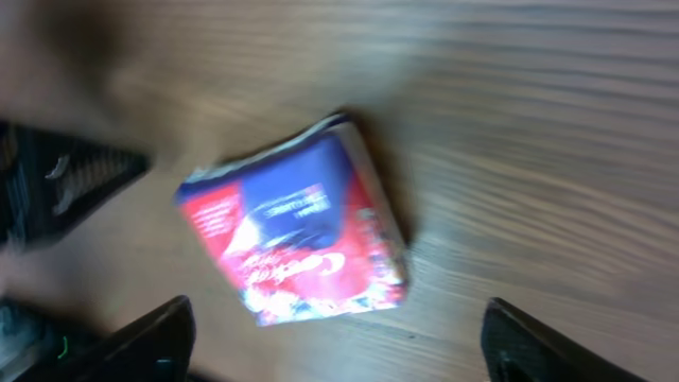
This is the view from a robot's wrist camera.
Current distance from fingertips to the packet at (286, 210)? Report lengths in m. Answer in a sentence.
The gap between the jaw tips and the packet at (286, 210) is about 0.124 m.
